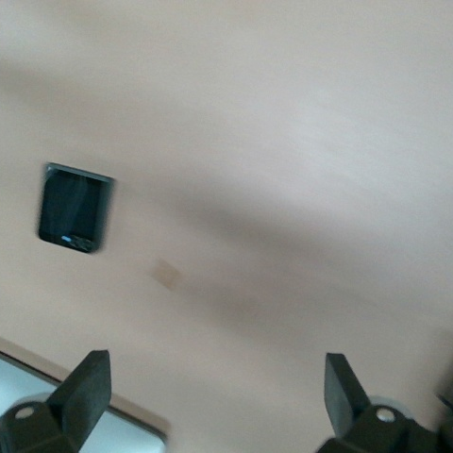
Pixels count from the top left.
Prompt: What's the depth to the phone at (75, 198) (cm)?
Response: 38.3 cm

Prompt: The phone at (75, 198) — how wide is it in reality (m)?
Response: 0.074 m

